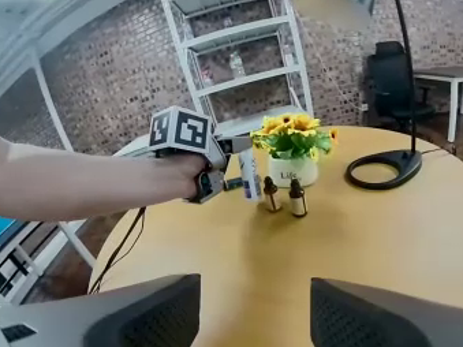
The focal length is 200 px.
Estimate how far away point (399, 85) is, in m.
1.927
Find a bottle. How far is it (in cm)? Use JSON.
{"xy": [298, 196], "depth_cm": 38.7}
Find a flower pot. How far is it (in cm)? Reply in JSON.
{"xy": [283, 170], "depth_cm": 49.5}
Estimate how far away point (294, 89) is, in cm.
231.3
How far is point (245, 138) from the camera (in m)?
0.405
